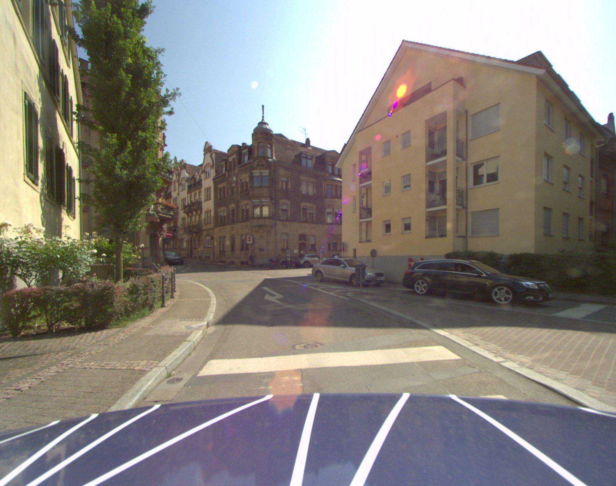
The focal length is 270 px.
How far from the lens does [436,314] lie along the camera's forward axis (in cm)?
676

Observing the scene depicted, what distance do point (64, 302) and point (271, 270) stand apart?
20.4m

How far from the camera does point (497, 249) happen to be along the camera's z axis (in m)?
13.7

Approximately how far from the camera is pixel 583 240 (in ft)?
56.6

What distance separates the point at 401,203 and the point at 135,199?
47.6 ft

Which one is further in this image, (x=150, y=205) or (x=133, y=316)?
(x=150, y=205)

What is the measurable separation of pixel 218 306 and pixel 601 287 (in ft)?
46.9

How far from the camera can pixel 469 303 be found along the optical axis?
9103 mm

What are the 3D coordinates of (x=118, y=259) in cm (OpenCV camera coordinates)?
(-683, 62, 982)

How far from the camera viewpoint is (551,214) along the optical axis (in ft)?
45.8

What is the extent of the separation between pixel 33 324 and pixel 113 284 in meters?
5.46

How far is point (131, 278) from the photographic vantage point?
11890 mm

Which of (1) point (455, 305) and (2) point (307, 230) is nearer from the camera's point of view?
(1) point (455, 305)

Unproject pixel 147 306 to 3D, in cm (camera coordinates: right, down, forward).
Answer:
(-383, 152, 638)

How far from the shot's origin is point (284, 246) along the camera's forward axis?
35133 millimetres

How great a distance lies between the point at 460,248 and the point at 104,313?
1588 centimetres

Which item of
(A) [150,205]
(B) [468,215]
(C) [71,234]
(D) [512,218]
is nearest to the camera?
(A) [150,205]

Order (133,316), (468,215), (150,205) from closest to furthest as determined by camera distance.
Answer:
(133,316) → (150,205) → (468,215)

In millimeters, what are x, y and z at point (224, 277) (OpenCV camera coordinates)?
(-5772, 2471, 18595)

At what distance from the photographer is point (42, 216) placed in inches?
302

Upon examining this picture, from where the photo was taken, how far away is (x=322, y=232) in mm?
34401

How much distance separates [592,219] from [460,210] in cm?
1247

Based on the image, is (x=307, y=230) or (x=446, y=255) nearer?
(x=446, y=255)
